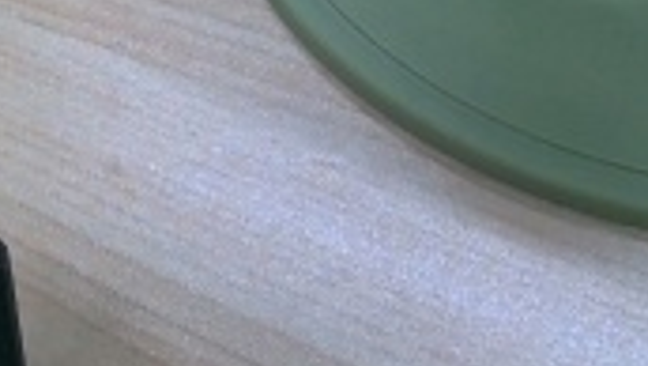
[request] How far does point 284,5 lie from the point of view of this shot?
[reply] Its depth is about 12.0 centimetres.
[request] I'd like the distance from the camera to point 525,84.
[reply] Approximately 11.1 centimetres.
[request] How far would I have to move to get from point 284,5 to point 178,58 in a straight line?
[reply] Close to 1.7 centimetres.
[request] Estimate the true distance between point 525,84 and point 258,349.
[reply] Just about 5.0 centimetres.
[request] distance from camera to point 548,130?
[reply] Approximately 10.7 centimetres.
